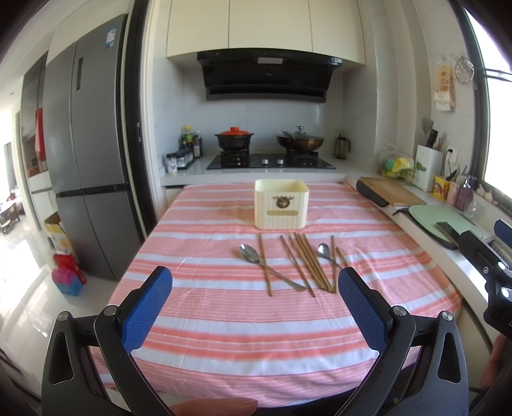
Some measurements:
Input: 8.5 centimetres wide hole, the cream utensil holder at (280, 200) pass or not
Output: no
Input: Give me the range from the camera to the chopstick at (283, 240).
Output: 55.7 centimetres
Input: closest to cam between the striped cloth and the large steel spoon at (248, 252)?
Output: the striped cloth
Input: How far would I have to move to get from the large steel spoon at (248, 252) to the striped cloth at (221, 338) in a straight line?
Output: 24.4 centimetres
